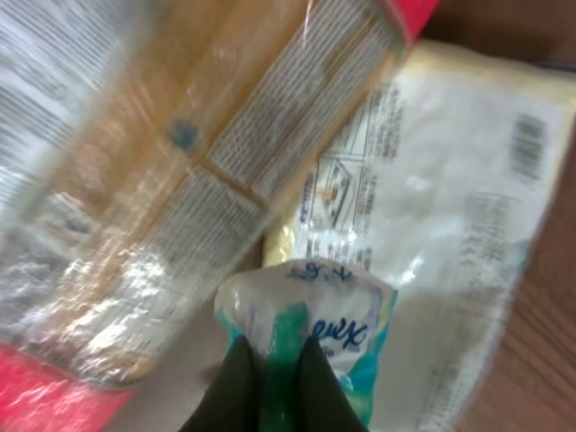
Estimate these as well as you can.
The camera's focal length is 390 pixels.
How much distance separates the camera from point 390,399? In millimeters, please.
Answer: 181 millimeters.
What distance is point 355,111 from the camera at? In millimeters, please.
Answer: 163 millimeters.
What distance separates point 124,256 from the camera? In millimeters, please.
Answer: 151 millimeters.
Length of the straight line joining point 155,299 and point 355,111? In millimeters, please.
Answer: 116 millimeters.
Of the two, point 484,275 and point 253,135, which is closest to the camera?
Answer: Point 253,135.
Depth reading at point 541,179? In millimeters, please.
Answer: 165 millimeters.
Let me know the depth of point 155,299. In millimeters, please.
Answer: 164 millimeters.
